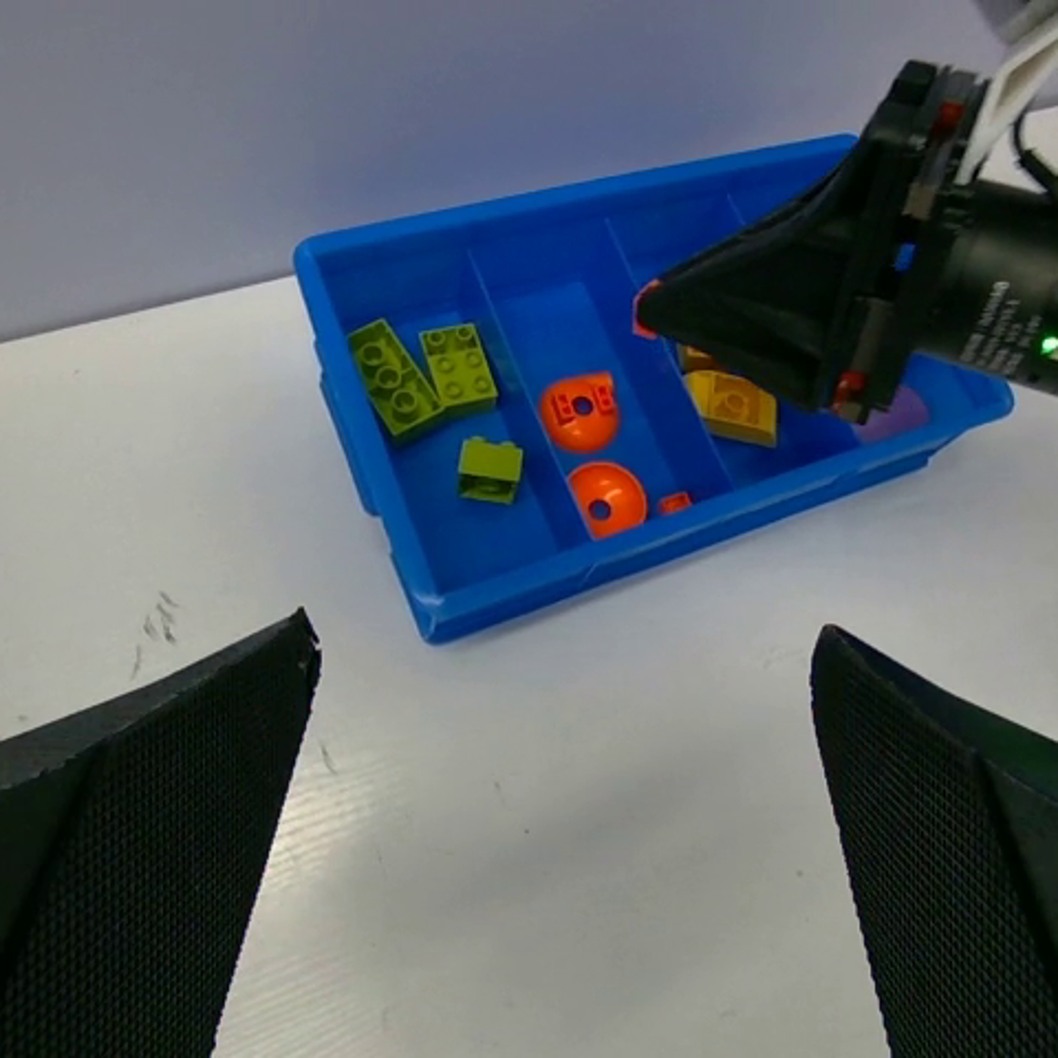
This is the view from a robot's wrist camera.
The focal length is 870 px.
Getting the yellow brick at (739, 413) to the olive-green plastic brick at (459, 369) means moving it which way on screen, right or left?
left
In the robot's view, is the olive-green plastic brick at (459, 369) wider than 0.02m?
yes
